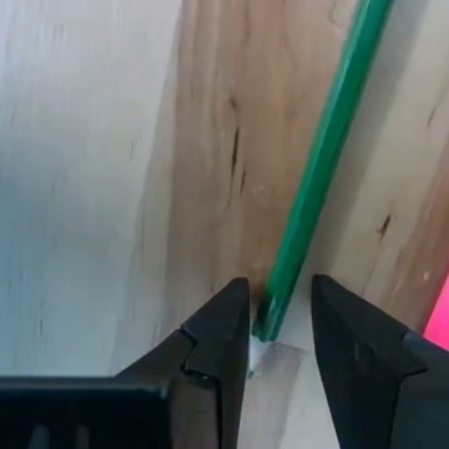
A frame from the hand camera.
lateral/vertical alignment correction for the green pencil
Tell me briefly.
0.3in to the right and 1.6in up, then it's aligned.
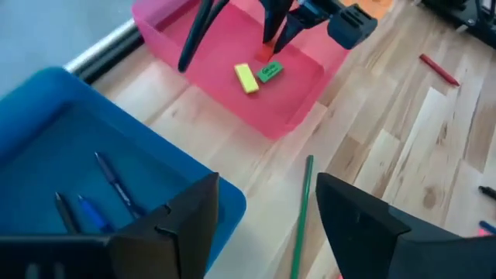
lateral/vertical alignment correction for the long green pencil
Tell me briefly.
2.2in to the right and 5.8in down, then it's aligned.
